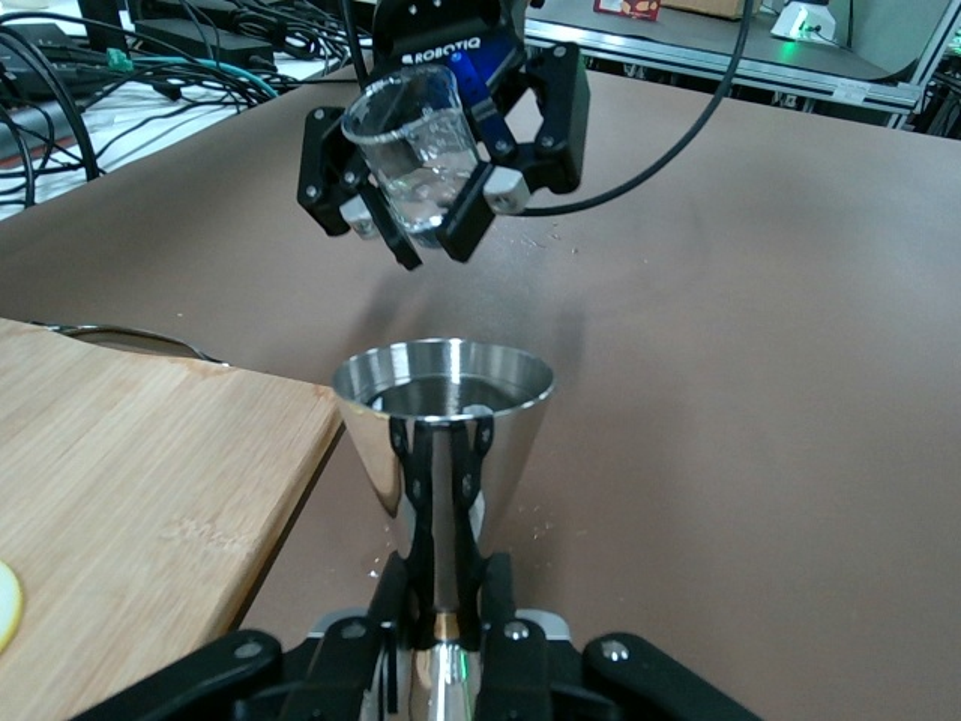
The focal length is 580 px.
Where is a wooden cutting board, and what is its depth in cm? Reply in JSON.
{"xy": [155, 473], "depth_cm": 23.1}
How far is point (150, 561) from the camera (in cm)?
20.1
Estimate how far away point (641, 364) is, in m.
0.361
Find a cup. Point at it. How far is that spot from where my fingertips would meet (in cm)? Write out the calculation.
Where the fingertips would meet: pixel (449, 586), depth ≈ 16.4 cm
Cup: pixel (409, 128), depth ≈ 21.9 cm
Forward = object depth - fingertip depth = 21.9 - 16.4 = 5.5 cm
Right of the fingertips ≈ -1.8 cm
Down from the fingertips ≈ -15.2 cm
Distance = √(forward² + right² + down²) = √(5.5² + (-1.8)² + (-15.2)²) = 16.3 cm
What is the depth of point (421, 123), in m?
0.219
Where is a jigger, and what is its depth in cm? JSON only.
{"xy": [398, 398], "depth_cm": 13.8}
